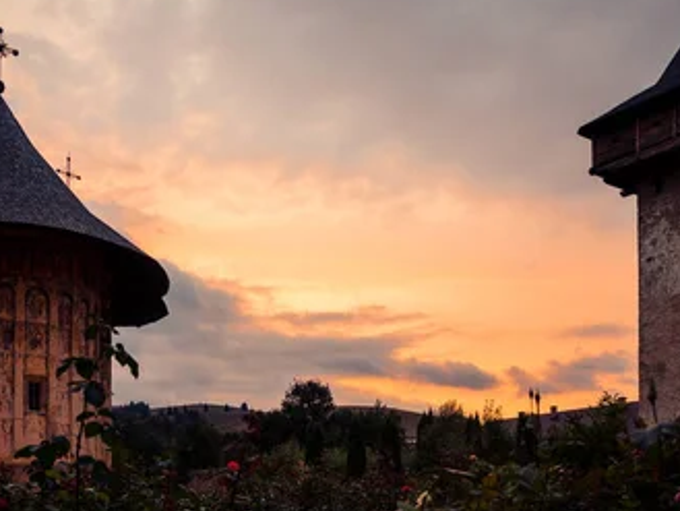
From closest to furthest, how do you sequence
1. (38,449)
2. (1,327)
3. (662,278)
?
(38,449) < (1,327) < (662,278)

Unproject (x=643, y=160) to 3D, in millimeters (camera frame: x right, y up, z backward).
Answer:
(7377, 2307, -20948)

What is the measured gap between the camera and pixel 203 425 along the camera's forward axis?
187ft

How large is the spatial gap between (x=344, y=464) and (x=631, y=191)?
1220cm

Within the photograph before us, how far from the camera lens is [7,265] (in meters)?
16.5

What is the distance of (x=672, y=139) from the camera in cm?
2027

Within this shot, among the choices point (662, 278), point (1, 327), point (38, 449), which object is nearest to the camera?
point (38, 449)

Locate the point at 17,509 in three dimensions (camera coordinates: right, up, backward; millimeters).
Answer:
(-2039, -1610, -5606)

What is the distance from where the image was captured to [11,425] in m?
16.0

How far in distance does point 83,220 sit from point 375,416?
39.3 metres

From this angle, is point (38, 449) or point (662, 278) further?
point (662, 278)

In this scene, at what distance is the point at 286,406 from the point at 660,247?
159 feet

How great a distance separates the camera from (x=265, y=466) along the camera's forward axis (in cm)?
1165

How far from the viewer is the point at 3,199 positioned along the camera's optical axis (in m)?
16.4

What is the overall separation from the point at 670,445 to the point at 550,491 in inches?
46.2

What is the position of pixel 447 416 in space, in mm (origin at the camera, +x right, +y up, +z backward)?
(5505, -8244, -44520)

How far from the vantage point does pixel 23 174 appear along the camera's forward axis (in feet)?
57.5

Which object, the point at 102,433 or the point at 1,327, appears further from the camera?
the point at 1,327

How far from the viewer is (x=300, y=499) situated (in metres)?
16.0

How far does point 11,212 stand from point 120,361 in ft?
43.4

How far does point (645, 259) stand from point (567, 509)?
18693 millimetres

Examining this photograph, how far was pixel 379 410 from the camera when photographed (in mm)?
55445

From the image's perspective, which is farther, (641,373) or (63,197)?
(641,373)
